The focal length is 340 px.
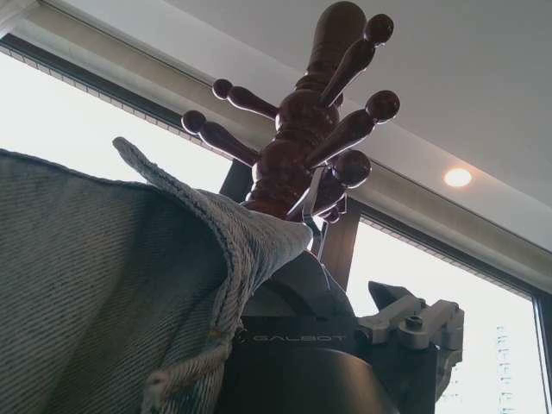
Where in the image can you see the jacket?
[112, 285]

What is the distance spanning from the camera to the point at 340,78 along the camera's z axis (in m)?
0.39

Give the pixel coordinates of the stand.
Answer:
[301, 128]

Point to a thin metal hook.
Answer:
(309, 195)
